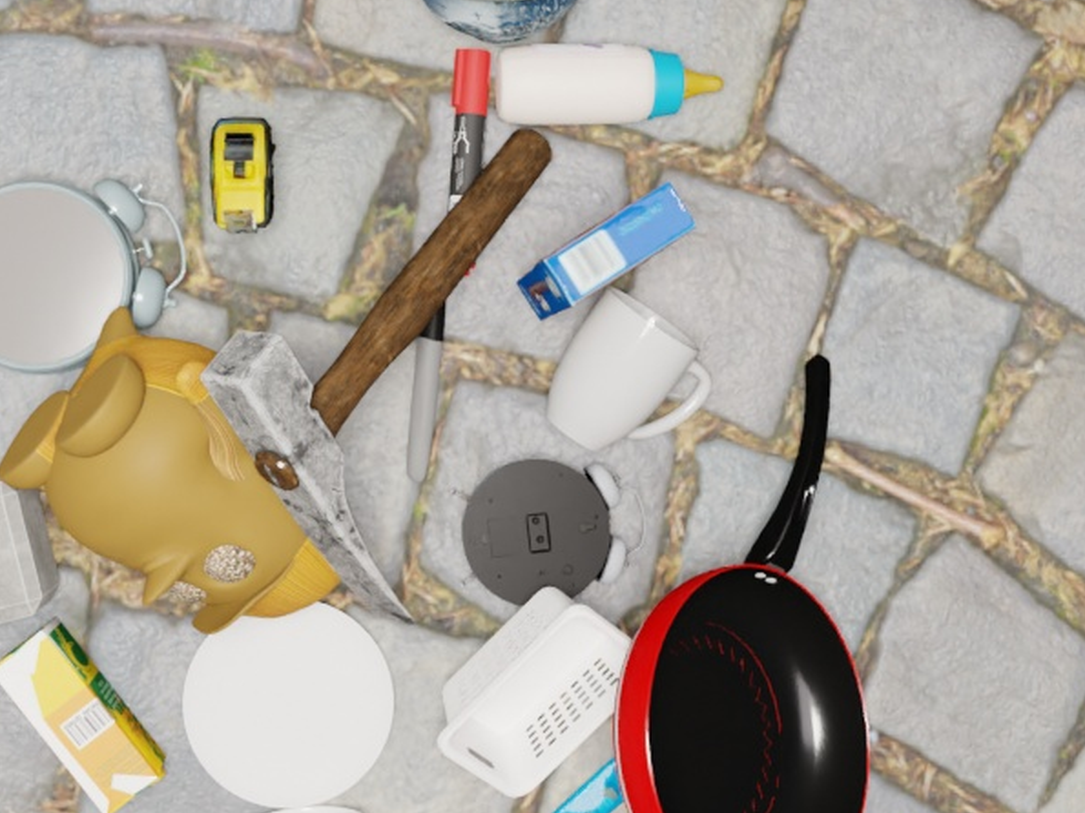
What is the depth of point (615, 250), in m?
1.003
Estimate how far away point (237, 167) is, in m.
1.025
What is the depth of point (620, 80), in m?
1.045
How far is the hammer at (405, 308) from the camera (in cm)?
102.8
